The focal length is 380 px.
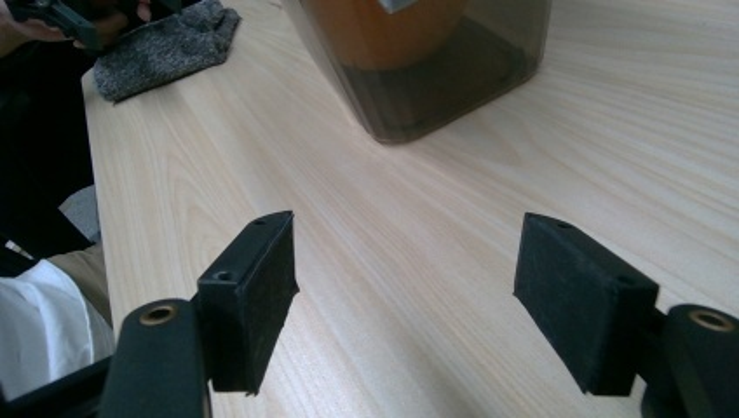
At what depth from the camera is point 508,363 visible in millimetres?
148

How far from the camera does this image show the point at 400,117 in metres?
0.223

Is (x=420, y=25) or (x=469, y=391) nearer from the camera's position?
(x=469, y=391)

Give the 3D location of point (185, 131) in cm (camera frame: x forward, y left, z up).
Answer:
(34.6, 16.9, 7.1)

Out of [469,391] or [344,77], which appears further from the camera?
[344,77]

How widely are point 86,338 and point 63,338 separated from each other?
0.016 m

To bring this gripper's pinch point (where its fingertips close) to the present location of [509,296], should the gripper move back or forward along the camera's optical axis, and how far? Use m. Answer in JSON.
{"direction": "forward", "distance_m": 0.051}

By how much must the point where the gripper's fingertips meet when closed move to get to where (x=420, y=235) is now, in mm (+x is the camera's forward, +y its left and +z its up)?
(84, -18, -7)

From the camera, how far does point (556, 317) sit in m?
0.083

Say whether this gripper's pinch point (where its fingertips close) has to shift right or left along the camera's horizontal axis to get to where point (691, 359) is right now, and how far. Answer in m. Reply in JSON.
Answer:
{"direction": "right", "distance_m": 0.038}

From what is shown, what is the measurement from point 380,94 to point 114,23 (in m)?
0.384

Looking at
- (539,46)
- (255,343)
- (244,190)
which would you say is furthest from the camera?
(244,190)

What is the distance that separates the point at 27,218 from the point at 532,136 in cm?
61.1

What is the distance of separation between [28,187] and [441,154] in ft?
1.798

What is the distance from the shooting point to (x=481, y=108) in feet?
0.796

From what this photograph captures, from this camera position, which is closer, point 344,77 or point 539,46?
point 344,77

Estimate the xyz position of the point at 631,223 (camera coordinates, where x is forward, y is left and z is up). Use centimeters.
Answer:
(16.6, -11.6, -0.7)

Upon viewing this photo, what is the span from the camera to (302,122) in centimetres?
29.6

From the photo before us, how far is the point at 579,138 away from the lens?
20.4cm

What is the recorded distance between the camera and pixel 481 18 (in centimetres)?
19.5

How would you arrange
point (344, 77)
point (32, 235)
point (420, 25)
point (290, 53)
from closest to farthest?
1. point (420, 25)
2. point (344, 77)
3. point (290, 53)
4. point (32, 235)

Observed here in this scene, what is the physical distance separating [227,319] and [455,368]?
0.112 meters

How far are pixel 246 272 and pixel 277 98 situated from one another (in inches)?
11.32

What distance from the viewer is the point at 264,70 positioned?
37.3cm

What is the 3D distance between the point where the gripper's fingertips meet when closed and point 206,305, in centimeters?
5.9

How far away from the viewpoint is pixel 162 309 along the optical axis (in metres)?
0.066

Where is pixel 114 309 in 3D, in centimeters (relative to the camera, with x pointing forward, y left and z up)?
(23.4, 15.9, -6.3)
